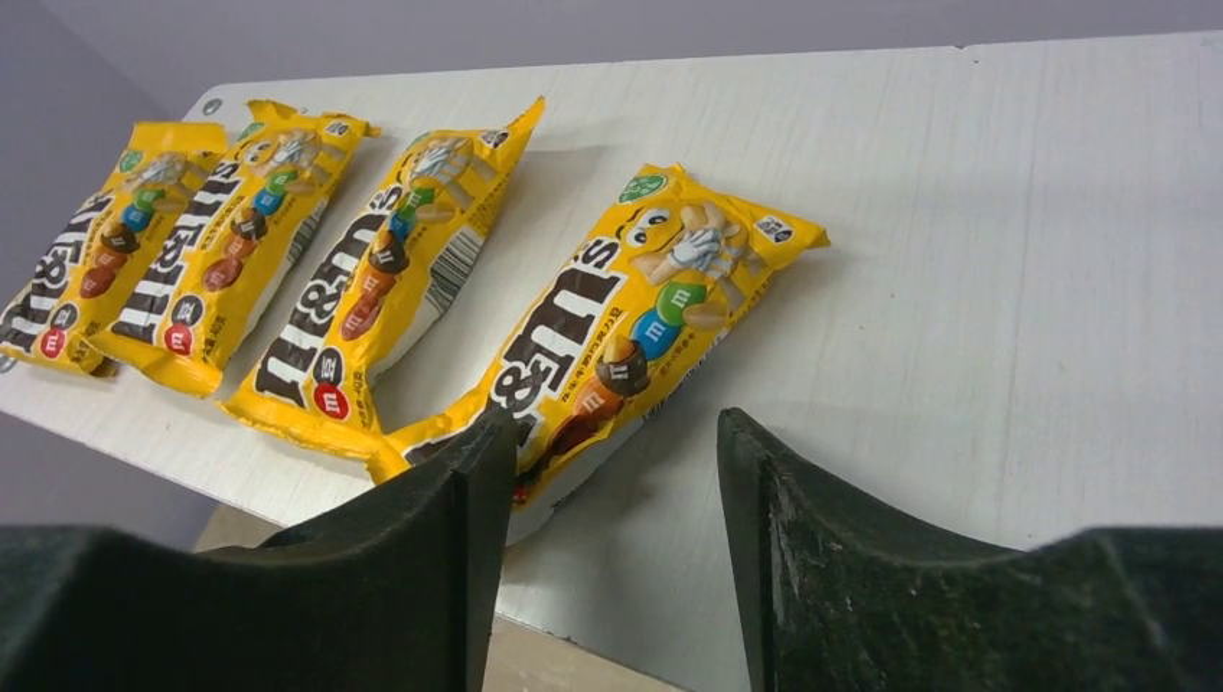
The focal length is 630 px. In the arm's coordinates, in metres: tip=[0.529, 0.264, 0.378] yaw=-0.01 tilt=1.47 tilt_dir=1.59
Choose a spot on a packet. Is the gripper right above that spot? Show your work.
Packet: pixel (95, 260)
Going straight down, the gripper lands at: (616, 420)
Gap right in the image ≈ -0.219 m
Gap up in the image ≈ 0.100 m
Image right, in the arm's axes = (cos(yaw), sin(yaw)) = (cos(-0.01), sin(-0.01)) = (1.000, -0.010)
Image up, in the arm's axes = (-sin(yaw), cos(yaw)) = (0.010, 1.000)
Move = gap right · image right + gap up · image up = -0.219 · (1.000, -0.010) + 0.100 · (0.010, 1.000) = (-0.218, 0.102) m
Goal = tip + move = (0.529, 0.264) + (-0.218, 0.102) = (0.311, 0.366) m
Length of the move = √((-0.218)² + 0.102²) = 0.241 m
Lined up (within 0.02 m)? 0.241 ≥ 0.02, so no
